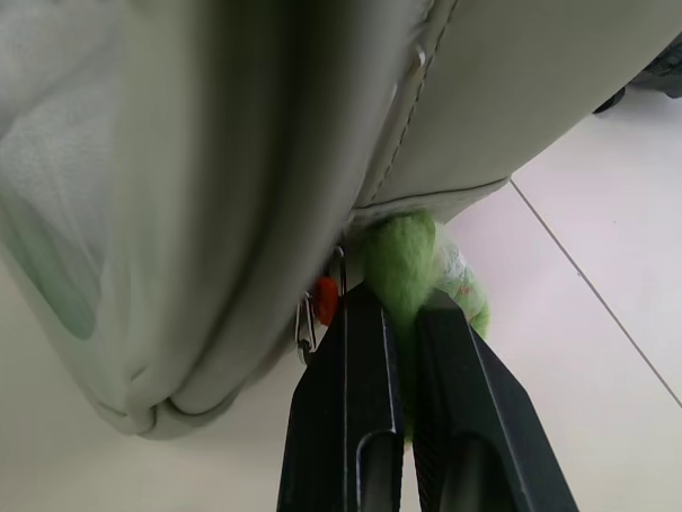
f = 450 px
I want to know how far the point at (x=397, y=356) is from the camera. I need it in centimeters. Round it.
About 7 centimeters.
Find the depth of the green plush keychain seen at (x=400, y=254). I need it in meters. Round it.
About 0.08 meters.
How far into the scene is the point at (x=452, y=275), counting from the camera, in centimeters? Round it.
About 9 centimeters.
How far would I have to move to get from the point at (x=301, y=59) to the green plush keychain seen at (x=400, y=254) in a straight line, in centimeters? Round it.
About 4 centimeters.
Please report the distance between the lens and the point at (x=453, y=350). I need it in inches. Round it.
About 3 inches.
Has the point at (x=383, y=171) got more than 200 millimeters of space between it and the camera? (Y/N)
N.
